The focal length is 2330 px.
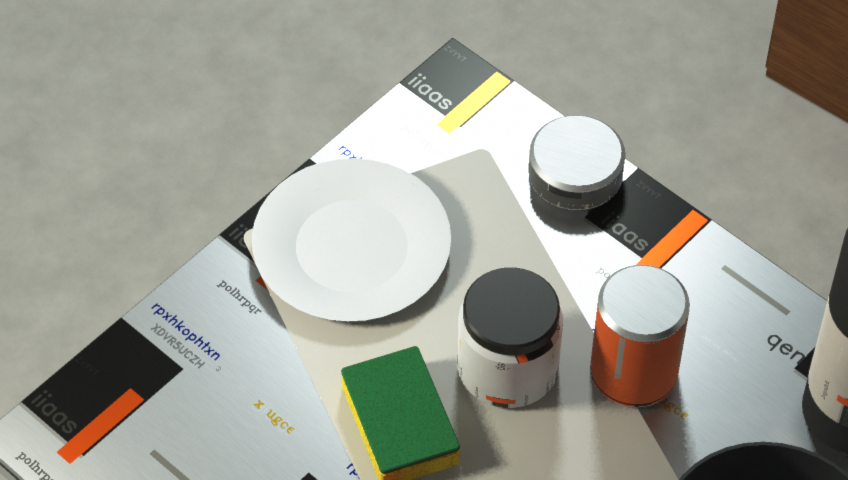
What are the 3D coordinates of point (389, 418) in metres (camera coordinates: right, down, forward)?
(-0.028, 0.146, 1.897)

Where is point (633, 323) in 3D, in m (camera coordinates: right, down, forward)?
(0.167, 0.067, 1.854)

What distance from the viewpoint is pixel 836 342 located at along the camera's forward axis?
5.943 ft

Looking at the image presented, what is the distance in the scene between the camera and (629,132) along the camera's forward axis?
323.4cm

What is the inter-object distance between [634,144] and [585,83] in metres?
0.125

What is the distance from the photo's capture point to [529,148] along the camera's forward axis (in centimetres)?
205.4

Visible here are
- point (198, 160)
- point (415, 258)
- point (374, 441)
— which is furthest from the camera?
point (198, 160)

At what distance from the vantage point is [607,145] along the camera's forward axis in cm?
205.1

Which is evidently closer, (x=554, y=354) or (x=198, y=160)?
(x=554, y=354)

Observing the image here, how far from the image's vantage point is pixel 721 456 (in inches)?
71.19

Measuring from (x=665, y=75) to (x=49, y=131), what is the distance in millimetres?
868

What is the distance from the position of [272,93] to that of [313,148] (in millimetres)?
114

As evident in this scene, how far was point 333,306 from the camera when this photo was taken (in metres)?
1.980

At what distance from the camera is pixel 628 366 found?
1.883m

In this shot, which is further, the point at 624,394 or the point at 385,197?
the point at 385,197

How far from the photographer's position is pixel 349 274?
2.009 meters

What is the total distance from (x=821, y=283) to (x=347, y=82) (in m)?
0.722
